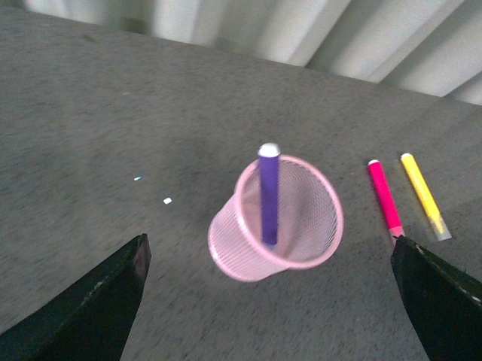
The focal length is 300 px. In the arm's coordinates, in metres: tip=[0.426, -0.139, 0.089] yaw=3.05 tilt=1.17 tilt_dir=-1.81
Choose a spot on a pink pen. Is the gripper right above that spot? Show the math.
Pink pen: pixel (375, 169)
Spot straight below the gripper: (175, 335)
Error right in the image ≈ 0.241 m
Error up in the image ≈ 0.216 m
Image right, in the arm's axes = (cos(yaw), sin(yaw)) = (cos(3.05), sin(3.05)) = (-0.996, 0.091)
Image up, in the arm's axes = (-sin(yaw), cos(yaw)) = (-0.091, -0.996)
Move = error right * image right + error up * image up = 0.241 * (-0.996, 0.091) + 0.216 * (-0.091, -0.996) = (-0.260, -0.193) m
New position = tip + move = (0.426, -0.139) + (-0.260, -0.193) = (0.166, -0.332) m
Distance to move = sqrt((-0.260)^2 + (-0.193)^2) = 0.324 m
Lined up (within 0.02 m)? 0.324 >= 0.02, so no
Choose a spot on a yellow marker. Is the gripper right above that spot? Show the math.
Yellow marker: pixel (409, 162)
Spot straight below the gripper: (175, 335)
Error right in the image ≈ 0.307 m
Error up in the image ≈ 0.244 m
Image right, in the arm's axes = (cos(yaw), sin(yaw)) = (cos(3.05), sin(3.05)) = (-0.996, 0.091)
Image up, in the arm's axes = (-sin(yaw), cos(yaw)) = (-0.091, -0.996)
Move = error right * image right + error up * image up = 0.307 * (-0.996, 0.091) + 0.244 * (-0.091, -0.996) = (-0.328, -0.215) m
New position = tip + move = (0.426, -0.139) + (-0.328, -0.215) = (0.098, -0.354) m
Distance to move = sqrt((-0.328)^2 + (-0.215)^2) = 0.392 m
Lined up (within 0.02 m)? 0.392 >= 0.02, so no
